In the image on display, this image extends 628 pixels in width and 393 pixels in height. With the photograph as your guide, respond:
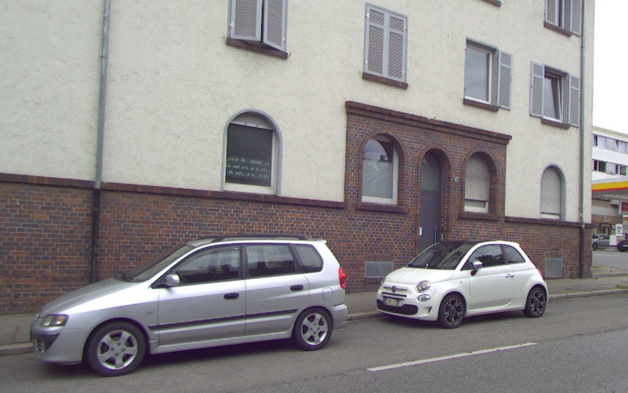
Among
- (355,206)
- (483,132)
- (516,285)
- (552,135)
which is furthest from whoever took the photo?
(552,135)

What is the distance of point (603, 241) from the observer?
40282 mm

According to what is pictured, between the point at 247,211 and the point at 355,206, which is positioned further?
the point at 355,206

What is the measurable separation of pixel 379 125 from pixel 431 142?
1839mm

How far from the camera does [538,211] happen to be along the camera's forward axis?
51.5ft

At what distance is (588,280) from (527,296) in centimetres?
668

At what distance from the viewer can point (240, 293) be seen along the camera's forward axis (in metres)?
6.06

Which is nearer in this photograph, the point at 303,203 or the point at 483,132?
the point at 303,203

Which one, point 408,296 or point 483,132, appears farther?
point 483,132

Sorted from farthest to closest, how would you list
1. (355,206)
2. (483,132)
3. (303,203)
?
(483,132)
(355,206)
(303,203)

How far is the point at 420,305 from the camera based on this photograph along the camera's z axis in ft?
26.2

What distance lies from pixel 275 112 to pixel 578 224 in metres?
11.6

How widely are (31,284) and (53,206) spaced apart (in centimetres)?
135

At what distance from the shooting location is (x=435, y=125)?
1324cm

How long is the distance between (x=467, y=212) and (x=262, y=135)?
617cm

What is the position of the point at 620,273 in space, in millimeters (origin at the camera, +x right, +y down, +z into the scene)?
(11012, 2648, 16778)

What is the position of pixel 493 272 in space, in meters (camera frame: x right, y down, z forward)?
(3.32, 1.35, 8.71)

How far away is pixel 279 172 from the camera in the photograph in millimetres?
11052

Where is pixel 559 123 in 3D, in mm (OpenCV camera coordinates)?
(8291, -2369, 16076)

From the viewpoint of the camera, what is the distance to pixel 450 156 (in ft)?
44.4

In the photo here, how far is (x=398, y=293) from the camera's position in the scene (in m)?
8.22

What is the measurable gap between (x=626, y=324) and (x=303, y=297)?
559 cm

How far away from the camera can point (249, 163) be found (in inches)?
429
